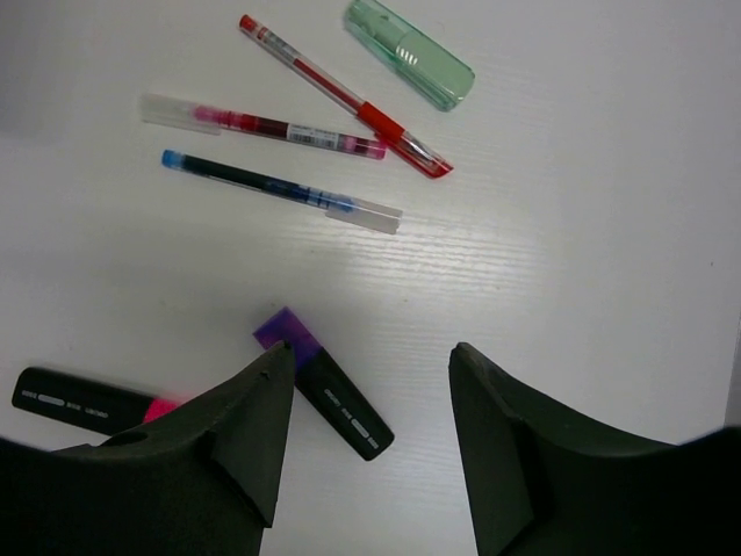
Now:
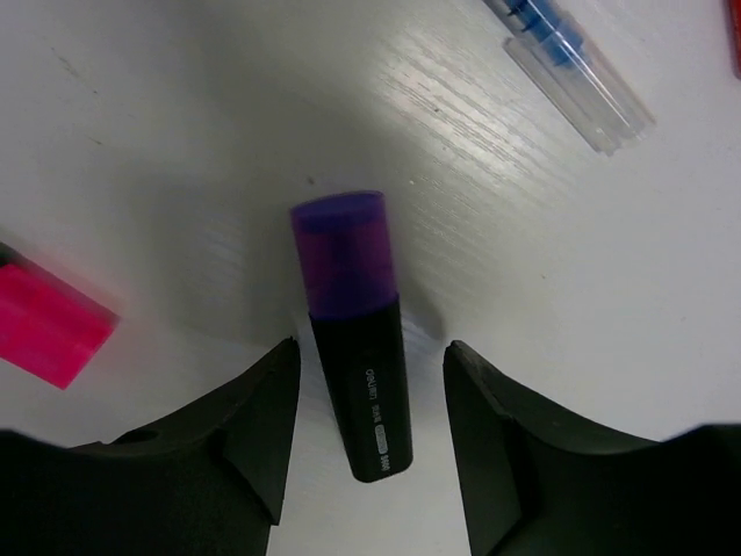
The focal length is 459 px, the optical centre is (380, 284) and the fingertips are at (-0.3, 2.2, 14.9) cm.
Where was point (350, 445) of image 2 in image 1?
[346, 433]
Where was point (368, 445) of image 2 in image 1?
[354, 433]
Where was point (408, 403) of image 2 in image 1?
[368, 402]
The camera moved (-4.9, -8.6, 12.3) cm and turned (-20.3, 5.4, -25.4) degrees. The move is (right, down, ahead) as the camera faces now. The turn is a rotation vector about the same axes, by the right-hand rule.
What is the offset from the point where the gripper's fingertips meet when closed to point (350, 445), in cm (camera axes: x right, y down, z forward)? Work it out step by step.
In image 1: (346, 433)
Lens distortion: small
Corrected for the turn = (346, 433) rotated by (20.3, -5.4, 25.4) degrees = (281, 234)
Shift in y = 234 - 445 = -211 px
Pixels from centre = 234 - 284 = -50 px
Depth = (focal length * move down - pixels from centre * move ahead) / shift = (459 * (-8.6) - (-50) * 12.3) / (-211) = (-3947.4 - (-615)) / (-211) = -3332.4 / (-211) = 15.8 cm
Right of the camera = (x - centre x) * depth / focal length = (350 - 380) * 15.8 / 459 = -1.0 cm
Down from the camera = (y - centre y) * depth / focal length = (445 - 284) * 15.8 / 459 = 5.5 cm
From the fingertips = (right, down, depth) - fingertips = (-1.0, 5.5, 15.8) - (-0.3, 2.2, 14.9) = (-0.7, 3.3, 0.9) cm
Would closing now pinch that exact spot? no
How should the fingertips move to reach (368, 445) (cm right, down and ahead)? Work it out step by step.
In image 1: (354, 433)
Lens distortion: small
Corrected for the turn = (354, 433) rotated by (20.3, -5.4, 25.4) degrees = (288, 237)
Shift in y = 237 - 445 = -208 px
Pixels from centre = 237 - 284 = -47 px
Depth = (focal length * move down - pixels from centre * move ahead) / shift = (459 * (-8.6) - (-47) * 12.3) / (-208) = (-3947.4 - (-578.1)) / (-208) = -3369.3 / (-208) = 16.2 cm
Right of the camera = (x - centre x) * depth / focal length = (368 - 380) * 16.2 / 459 = -0.4 cm
Down from the camera = (y - centre y) * depth / focal length = (445 - 284) * 16.2 / 459 = 5.7 cm
From the fingertips = (right, down, depth) - fingertips = (-0.4, 5.7, 16.2) - (-0.3, 2.2, 14.9) = (-0.1, 3.5, 1.3) cm
Would closing now pinch that exact spot? no
